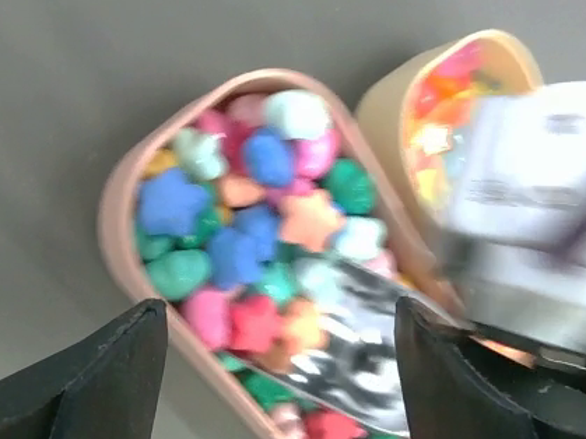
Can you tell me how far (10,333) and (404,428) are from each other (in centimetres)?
15.6

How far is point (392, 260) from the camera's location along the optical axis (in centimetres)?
24.1

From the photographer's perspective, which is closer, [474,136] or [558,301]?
[558,301]

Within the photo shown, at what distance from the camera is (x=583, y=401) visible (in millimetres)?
79

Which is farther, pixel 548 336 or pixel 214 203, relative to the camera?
pixel 214 203

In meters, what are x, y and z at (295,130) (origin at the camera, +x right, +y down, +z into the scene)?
(0.001, -0.033, 0.203)

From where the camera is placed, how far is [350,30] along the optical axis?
0.271m

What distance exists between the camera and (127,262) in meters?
0.183

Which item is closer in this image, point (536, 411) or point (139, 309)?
point (536, 411)

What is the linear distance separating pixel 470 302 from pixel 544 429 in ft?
0.148

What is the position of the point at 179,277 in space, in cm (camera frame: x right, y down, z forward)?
(-4.0, 2.0, 18.9)

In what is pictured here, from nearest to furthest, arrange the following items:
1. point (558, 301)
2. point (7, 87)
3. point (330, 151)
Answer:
point (558, 301), point (7, 87), point (330, 151)

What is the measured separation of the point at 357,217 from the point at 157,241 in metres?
0.084

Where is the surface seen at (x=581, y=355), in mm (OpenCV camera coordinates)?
(59, 28, 112)

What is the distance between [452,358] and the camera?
0.326 ft

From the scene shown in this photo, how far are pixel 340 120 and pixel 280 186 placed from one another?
3.8 centimetres

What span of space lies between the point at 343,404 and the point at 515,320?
0.421 feet

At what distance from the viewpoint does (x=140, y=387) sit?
12.0cm

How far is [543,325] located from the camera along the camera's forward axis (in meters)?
0.101

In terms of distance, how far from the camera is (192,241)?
195 millimetres

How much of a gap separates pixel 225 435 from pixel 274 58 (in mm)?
168

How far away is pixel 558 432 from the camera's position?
0.061m

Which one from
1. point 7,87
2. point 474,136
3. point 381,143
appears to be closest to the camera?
point 474,136
